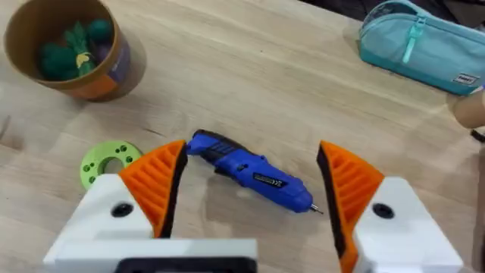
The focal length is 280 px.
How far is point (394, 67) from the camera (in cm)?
47.4
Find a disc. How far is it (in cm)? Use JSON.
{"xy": [107, 158], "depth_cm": 41.1}
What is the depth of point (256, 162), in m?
0.403
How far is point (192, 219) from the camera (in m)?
0.417
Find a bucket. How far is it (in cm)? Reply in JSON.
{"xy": [65, 46], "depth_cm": 41.9}
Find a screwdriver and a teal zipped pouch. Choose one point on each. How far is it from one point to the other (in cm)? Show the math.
Screwdriver: pixel (246, 171), depth ≈ 39.6 cm
Teal zipped pouch: pixel (420, 42), depth ≈ 42.4 cm
Gap in the image plane ≈ 33.0 cm
Depth gap = 42.4 - 39.6 = 2.8 cm
Total distance = sqrt(gap in the image plane^2 + depth gap^2) = sqrt(33.0^2 + 2.8^2) = 33.1 cm
